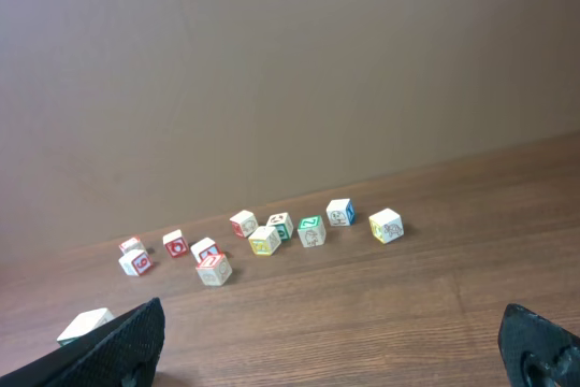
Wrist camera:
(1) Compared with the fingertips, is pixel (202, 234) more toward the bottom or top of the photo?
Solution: Top.
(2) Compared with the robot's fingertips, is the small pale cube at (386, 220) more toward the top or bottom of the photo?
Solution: Top.
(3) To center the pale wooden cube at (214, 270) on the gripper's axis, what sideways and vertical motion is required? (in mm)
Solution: Left 154 mm, then down 206 mm.
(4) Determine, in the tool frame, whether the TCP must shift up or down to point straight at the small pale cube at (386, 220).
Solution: Down.
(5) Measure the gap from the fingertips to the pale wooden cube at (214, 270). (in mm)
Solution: 391 mm.
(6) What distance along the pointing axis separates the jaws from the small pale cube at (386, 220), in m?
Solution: 0.314 m.
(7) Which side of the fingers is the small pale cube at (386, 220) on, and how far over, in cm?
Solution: Right 6.6 cm.
